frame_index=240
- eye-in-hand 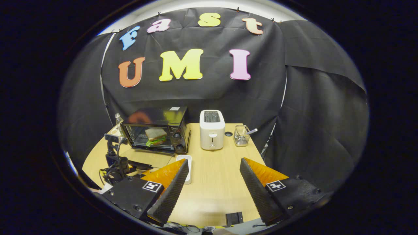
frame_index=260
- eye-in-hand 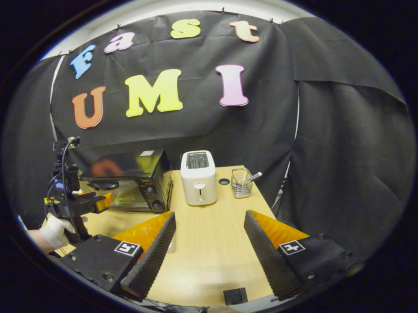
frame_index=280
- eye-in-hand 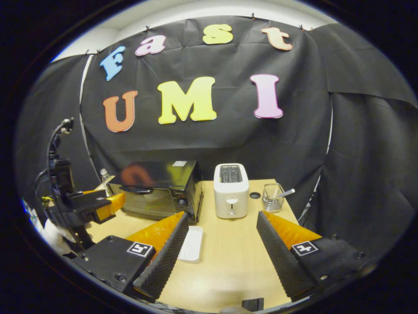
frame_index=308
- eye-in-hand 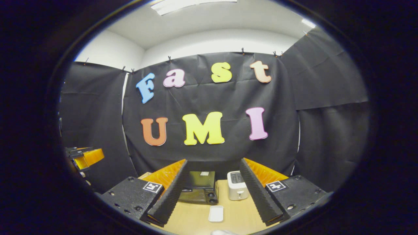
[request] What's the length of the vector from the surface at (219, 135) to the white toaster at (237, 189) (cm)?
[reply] 53.2 centimeters
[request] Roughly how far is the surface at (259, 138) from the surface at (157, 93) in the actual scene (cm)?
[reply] 107.2 centimeters
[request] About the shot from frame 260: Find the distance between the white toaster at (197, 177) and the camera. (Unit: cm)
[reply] 46.8 centimeters
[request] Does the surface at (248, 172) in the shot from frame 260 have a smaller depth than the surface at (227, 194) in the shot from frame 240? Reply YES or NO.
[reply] NO
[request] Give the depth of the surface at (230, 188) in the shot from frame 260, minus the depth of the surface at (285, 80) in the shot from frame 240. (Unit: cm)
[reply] -12.4 centimeters
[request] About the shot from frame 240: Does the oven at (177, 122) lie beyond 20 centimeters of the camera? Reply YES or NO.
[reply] YES
